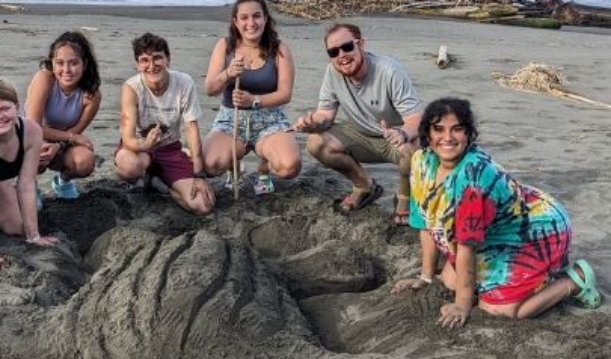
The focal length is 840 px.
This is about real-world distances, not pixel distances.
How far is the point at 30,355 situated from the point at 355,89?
245cm

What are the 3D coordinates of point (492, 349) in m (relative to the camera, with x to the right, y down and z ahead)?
(0.70, 0.64, 3.32)

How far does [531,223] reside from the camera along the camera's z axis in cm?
351

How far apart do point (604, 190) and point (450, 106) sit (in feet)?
8.06

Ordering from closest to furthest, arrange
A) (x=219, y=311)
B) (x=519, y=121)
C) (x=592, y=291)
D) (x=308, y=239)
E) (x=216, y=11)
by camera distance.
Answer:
(x=219, y=311) < (x=592, y=291) < (x=308, y=239) < (x=519, y=121) < (x=216, y=11)

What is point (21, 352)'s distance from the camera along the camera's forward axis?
9.99 feet

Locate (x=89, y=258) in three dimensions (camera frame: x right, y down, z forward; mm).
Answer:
(-1048, 387, 4014)

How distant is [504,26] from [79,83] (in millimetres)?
10594

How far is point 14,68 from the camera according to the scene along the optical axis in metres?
7.82

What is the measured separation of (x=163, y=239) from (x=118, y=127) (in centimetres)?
294

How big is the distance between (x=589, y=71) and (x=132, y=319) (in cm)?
777

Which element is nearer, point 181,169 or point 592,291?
point 592,291

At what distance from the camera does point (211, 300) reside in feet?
10.3

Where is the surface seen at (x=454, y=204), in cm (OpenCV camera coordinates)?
(57, 9, 333)

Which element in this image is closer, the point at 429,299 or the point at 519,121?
the point at 429,299

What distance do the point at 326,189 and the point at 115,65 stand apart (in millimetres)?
4009

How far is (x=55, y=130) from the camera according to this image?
14.9 ft

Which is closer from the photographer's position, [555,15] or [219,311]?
[219,311]

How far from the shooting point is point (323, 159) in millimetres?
4770

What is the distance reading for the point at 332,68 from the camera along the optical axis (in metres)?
4.77

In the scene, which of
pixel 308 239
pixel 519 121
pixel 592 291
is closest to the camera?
pixel 592 291

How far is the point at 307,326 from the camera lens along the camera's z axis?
3413 millimetres

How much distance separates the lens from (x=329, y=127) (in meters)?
4.86
